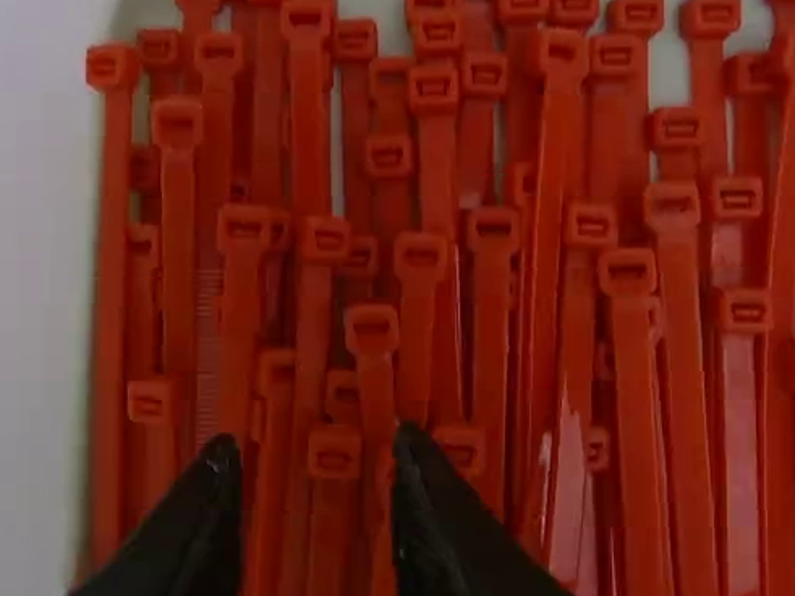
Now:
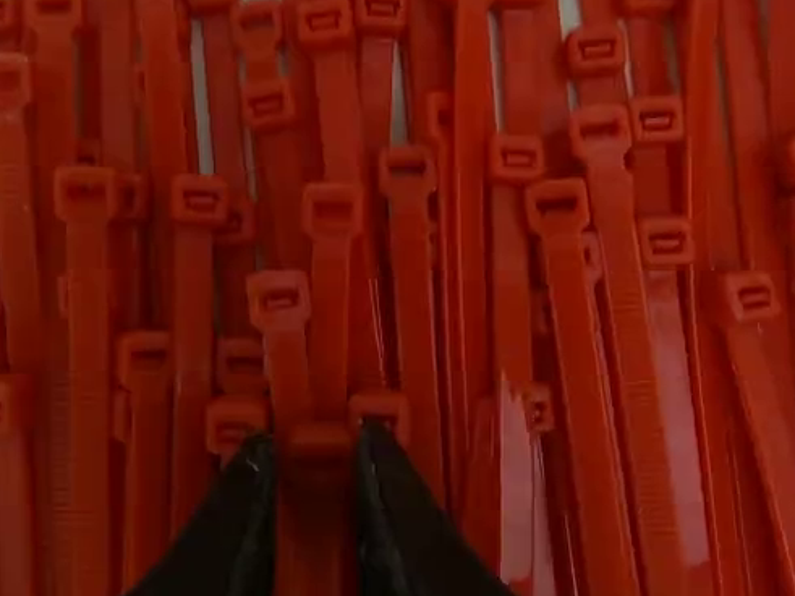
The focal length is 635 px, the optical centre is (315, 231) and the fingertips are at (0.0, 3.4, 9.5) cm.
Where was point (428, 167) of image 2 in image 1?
[512, 228]
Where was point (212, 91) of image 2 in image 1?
[347, 137]
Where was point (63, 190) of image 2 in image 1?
[225, 227]
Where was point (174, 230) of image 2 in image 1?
[302, 265]
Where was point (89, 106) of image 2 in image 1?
[242, 144]
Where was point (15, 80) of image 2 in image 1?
[189, 124]
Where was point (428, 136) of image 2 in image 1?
[514, 200]
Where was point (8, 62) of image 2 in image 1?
[185, 108]
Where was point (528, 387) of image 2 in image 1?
[587, 429]
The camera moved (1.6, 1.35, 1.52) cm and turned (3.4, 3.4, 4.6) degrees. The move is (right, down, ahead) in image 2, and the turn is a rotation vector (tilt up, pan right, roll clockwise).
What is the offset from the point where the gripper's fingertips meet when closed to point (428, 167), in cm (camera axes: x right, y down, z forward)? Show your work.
In image 1: (512, 228)
Lens distortion: small
Corrected for the turn = (512, 228) rotated by (-3.4, -3.4, -4.6) degrees = (472, 251)
Disparity in y = 251 − 167 = 84 px
Pixels from centre = 251 − 231 = 20 px
Depth = (focal length × move down − pixels from centre × move ahead) ÷ disparity = (635 × 1.35 − 20 × 1.52) ÷ 84 = (857.25 − 30.4) ÷ 84 = 826.85 ÷ 84 = 9.8 cm
Right of the camera = (x − centre x) × depth ÷ focal length = (428 − 315) × 9.8 ÷ 635 = 1.7 cm
Down from the camera = (y − centre y) × depth ÷ focal length = (167 − 231) × 9.8 ÷ 635 = -1.0 cm
Offset = (right, down, depth) − fingertips = (1.7, -1.0, 9.8) − (0.0, 3.4, 9.5) = (1.7, -4.4, 0.3) cm
Is that point where the fingertips would close? no
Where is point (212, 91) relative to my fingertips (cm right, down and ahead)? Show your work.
In image 1: (347, 137)
Lens distortion: small
Corrected for the turn = (347, 137) rotated by (-3.4, -3.4, -4.6) degrees = (303, 175)
Disparity in x = 303 − 212 = 91 px
Pixels from centre = 303 − 315 = -12 px
Depth = (focal length × move right − pixels from centre × move ahead) ÷ disparity = (635 × 1.6 − (-12) × 1.52) ÷ 91 = (1016 − (-18.24)) ÷ 91 = 1034.24 ÷ 91 = 11.4 cm
Right of the camera = (x − centre x) × depth ÷ focal length = (212 − 315) × 11.4 ÷ 635 = -1.8 cm
Down from the camera = (y − centre y) × depth ÷ focal length = (91 − 231) × 11.4 ÷ 635 = -2.5 cm
Offset = (right, down, depth) − fingertips = (-1.8, -2.5, 11.4) − (0.0, 3.4, 9.5) = (-1.8, -5.9, 1.9) cm
Is that point where the fingertips would close? no
